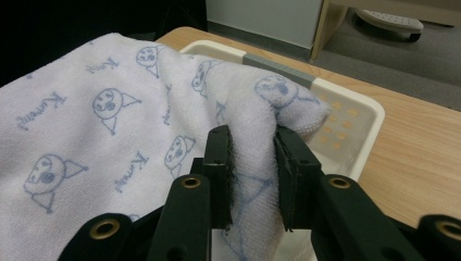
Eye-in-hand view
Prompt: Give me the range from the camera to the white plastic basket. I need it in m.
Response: ~0.234 meters

